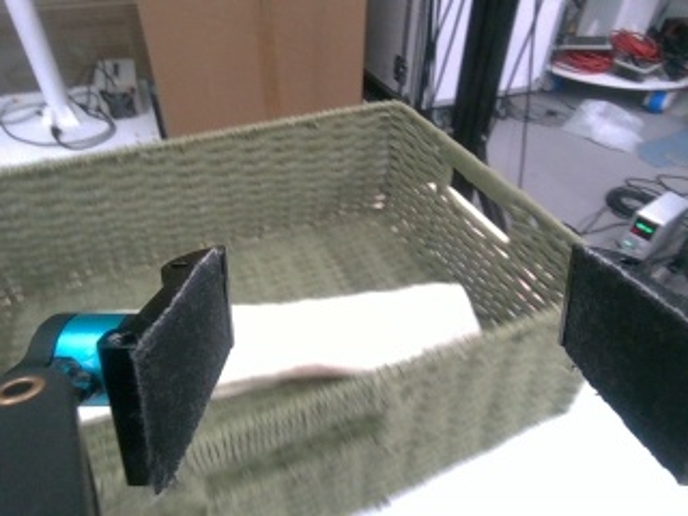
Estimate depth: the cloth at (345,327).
337 mm from the camera.
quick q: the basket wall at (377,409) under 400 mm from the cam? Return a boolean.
True
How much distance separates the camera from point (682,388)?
Point (682,388) sits about 68 mm away.
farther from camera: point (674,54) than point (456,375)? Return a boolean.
True
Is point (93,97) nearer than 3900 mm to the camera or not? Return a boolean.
True
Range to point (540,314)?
About 227 mm.
